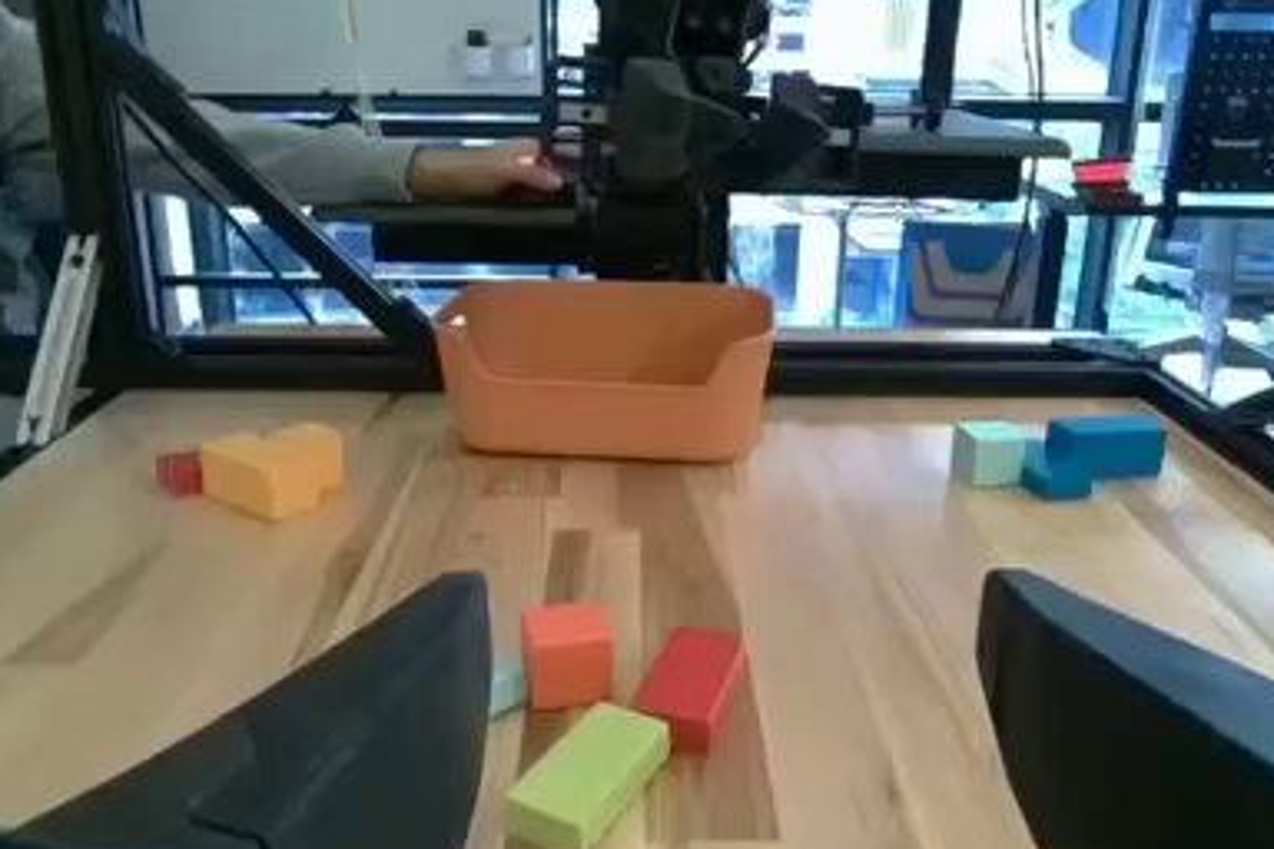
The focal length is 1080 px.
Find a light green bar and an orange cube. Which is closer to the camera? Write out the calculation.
Light green bar: at (585, 777), depth ≈ 34.7 cm
Orange cube: at (565, 628), depth ≈ 40.7 cm
Compare the depths: 34.7 < 40.7
Closer to the camera: light green bar
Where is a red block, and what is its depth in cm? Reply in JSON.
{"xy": [698, 674], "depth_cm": 40.4}
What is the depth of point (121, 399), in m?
0.73
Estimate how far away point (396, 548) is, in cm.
53.0
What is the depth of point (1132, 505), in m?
0.59
